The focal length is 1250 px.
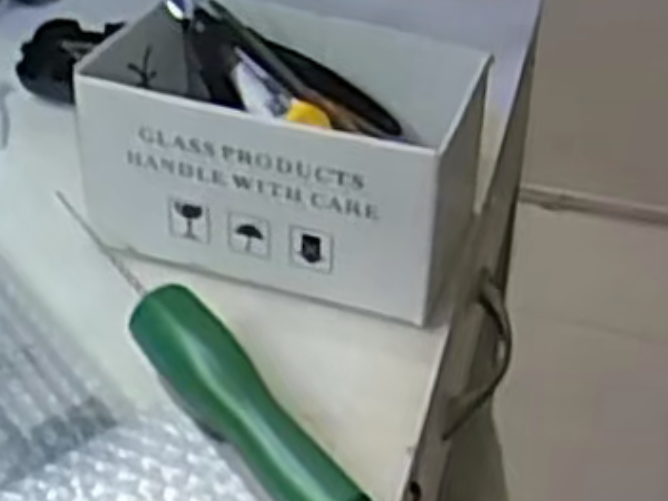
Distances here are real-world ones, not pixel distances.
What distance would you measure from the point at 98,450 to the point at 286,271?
12.9cm

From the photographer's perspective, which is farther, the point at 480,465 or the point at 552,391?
the point at 552,391

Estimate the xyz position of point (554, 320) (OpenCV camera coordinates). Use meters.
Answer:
(0.279, 0.088, 1.600)

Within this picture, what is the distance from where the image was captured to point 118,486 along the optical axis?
494 millimetres

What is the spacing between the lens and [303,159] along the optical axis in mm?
543

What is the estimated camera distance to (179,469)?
0.503m

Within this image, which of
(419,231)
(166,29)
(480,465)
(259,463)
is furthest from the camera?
(480,465)

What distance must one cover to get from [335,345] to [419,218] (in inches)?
2.95

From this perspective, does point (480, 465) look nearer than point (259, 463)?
No

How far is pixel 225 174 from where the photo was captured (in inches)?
22.23

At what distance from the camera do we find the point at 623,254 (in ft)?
5.584

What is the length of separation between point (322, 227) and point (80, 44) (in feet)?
0.820

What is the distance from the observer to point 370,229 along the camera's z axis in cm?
55.5

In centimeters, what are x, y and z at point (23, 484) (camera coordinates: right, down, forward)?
(-12.2, 9.2, 49.7)

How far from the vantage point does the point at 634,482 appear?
146.4 cm

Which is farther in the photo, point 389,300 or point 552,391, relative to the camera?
point 552,391

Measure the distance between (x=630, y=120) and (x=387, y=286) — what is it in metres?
1.250

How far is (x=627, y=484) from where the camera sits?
146.4 centimetres

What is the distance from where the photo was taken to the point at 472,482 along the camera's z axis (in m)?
1.107

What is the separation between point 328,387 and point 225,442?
0.213ft

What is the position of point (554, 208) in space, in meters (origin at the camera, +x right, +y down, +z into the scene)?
(0.309, -0.059, 1.757)

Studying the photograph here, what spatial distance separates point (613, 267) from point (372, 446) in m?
1.200

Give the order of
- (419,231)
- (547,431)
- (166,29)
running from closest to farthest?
(419,231), (166,29), (547,431)
